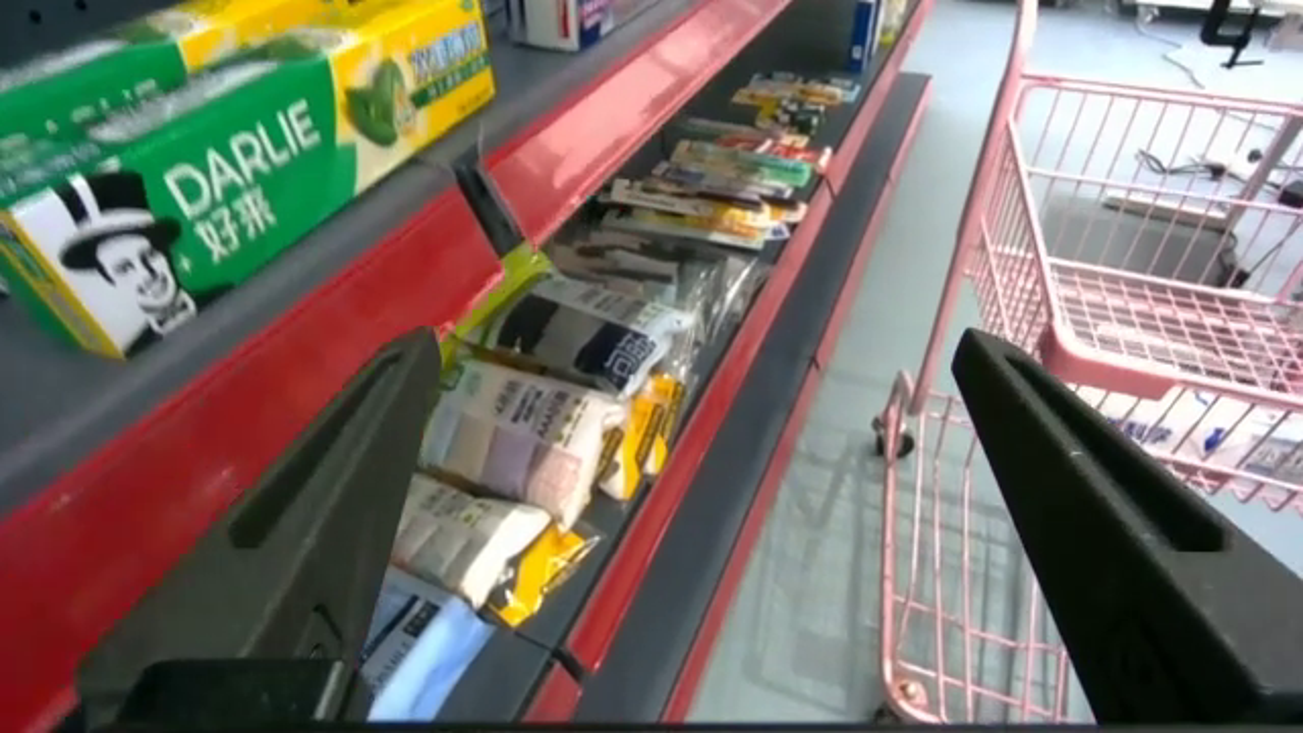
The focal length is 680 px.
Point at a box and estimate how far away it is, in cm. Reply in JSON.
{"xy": [155, 204], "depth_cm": 17.3}
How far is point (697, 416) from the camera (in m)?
0.716
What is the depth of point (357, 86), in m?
0.223
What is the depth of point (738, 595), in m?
1.120
